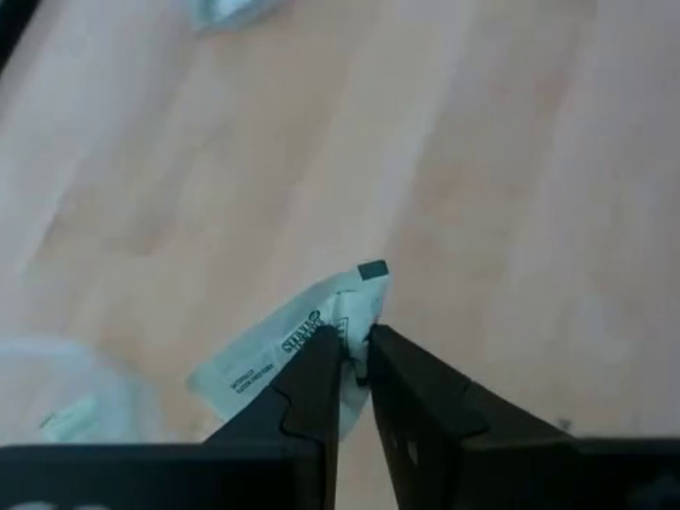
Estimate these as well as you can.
(1) Depth to the spot at pixel 381,405, please. Use a full sentence.
Solution: The picture puts the spot at pixel 381,405 at a depth of 0.092 metres.
(2) Which is farther from the spot the photo was taken from, the spot at pixel 85,394 or the spot at pixel 310,316? Use a full sentence.
Solution: Comparing how far the spot at pixel 85,394 and the spot at pixel 310,316 are from the camera, the farther is the spot at pixel 85,394.
(3) Of the spot at pixel 499,274 and the spot at pixel 322,67, which sits deeper in the scene? Use a full sentence.
Solution: Comparing how far the spot at pixel 499,274 and the spot at pixel 322,67 are from the camera, the farther is the spot at pixel 322,67.
(4) From this vantage point, how far off is the spot at pixel 295,259? Use a full sentence.
Solution: From the viewpoint of this photo, the spot at pixel 295,259 is 0.198 metres away.
